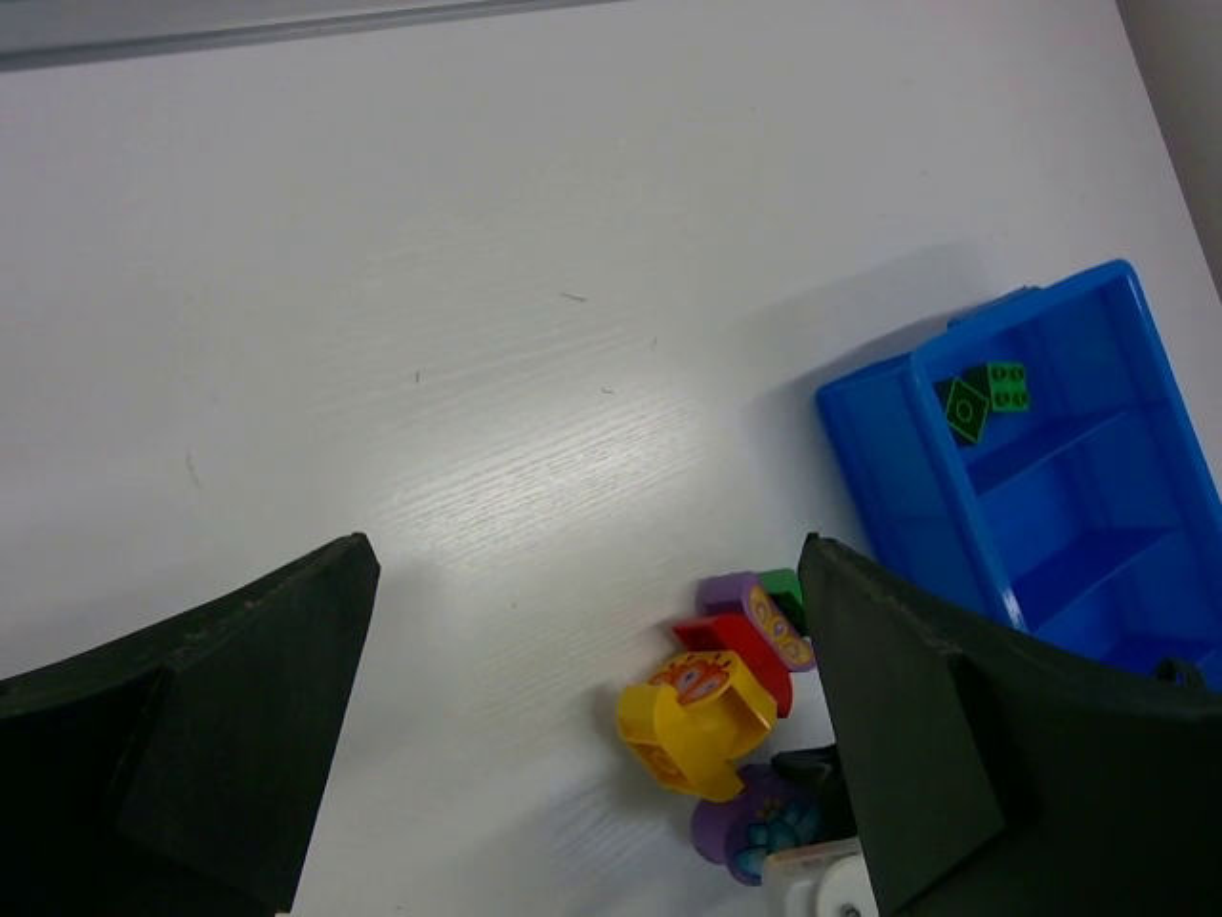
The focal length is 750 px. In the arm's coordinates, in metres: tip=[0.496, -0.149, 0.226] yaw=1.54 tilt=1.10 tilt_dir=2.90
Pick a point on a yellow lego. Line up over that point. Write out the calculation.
Yellow lego: at (701, 711)
Spot straight below the gripper: (426, 579)
Gap right in the picture ≈ 0.118 m
Gap up in the picture ≈ -0.059 m
Picture right, in the arm's axes = (cos(yaw), sin(yaw)) = (cos(1.54), sin(1.54)) = (0.031, 1.000)
Picture up, in the arm's axes = (-sin(yaw), cos(yaw)) = (-1.000, 0.031)
Move = gap right * picture right + gap up * picture up = 0.118 * (0.031, 1.000) + (-0.059) * (-1.000, 0.031) = (0.063, 0.116) m
Goal = tip + move = (0.496, -0.149) + (0.063, 0.116) = (0.559, -0.033) m
Distance to move = sqrt(0.063^2 + 0.116^2) = 0.132 m
Lined up before moving (within 0.02 m)? 0.132 >= 0.02, so no
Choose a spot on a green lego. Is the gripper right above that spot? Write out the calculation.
Green lego: at (1003, 381)
Spot straight below the gripper: (426, 579)
Gap right in the picture ≈ 0.348 m
Gap up in the picture ≈ 0.124 m
Picture right, in the arm's axes = (cos(yaw), sin(yaw)) = (cos(1.54), sin(1.54)) = (0.031, 1.000)
Picture up, in the arm's axes = (-sin(yaw), cos(yaw)) = (-1.000, 0.031)
Move = gap right * picture right + gap up * picture up = 0.348 * (0.031, 1.000) + 0.124 * (-1.000, 0.031) = (-0.113, 0.352) m
Goal = tip + move = (0.496, -0.149) + (-0.113, 0.352) = (0.383, 0.203) m
Distance to move = sqrt((-0.113)^2 + 0.352^2) = 0.370 m
Lined up (within 0.02 m)? 0.370 >= 0.02, so no
